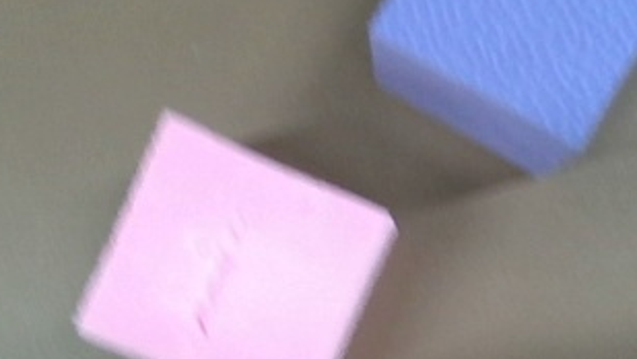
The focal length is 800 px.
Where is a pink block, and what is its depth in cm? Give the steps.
Position in the image: (238, 269)
Opposite edges: (117, 222), (350, 328)
Size in pixels = sqrt((350 - 117)^2 + (328 - 222)^2) = 256 px
Physical size ≈ 6.5 cm
Distance from the camera = focal length * physical size / size in pixels = 800 * 6.5 / 256 = 20.3 cm
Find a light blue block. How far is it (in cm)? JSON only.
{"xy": [518, 17], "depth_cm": 19.4}
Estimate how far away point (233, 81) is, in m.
0.262
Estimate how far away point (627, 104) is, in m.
0.250
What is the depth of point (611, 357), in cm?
24.8
